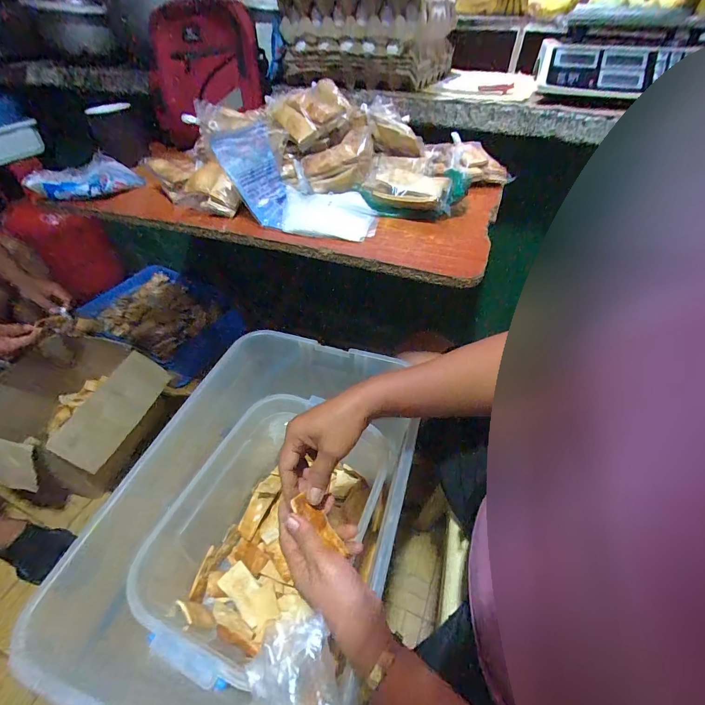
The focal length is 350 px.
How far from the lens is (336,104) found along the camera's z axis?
54.9cm

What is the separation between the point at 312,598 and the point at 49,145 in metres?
1.564

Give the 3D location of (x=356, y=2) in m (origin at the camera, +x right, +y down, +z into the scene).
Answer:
(0.007, -0.604, 0.611)

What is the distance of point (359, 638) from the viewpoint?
0.927ft

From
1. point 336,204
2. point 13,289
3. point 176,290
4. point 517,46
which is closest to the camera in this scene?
point 336,204

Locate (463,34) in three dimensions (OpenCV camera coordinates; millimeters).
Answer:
(240, -685, 764)

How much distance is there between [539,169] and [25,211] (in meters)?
1.485

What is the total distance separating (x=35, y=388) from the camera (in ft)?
3.390

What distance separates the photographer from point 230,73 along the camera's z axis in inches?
25.93

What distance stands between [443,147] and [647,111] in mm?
356

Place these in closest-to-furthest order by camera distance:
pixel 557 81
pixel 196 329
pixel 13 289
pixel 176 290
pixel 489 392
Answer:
pixel 489 392
pixel 557 81
pixel 13 289
pixel 196 329
pixel 176 290

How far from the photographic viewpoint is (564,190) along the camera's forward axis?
673mm

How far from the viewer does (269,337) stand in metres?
0.634

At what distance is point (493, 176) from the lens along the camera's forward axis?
60.6 cm

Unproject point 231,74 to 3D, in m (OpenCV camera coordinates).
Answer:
(-0.225, -0.517, 0.660)

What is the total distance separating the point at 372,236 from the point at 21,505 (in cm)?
103.5

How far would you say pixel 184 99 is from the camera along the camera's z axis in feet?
2.355

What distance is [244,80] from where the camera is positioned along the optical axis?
66.6 cm

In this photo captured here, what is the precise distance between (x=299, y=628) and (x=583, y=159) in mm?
816

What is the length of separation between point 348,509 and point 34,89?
1385 mm

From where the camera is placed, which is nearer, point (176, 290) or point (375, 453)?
point (375, 453)

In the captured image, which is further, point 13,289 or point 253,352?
point 13,289

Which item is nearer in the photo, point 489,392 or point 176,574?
point 489,392
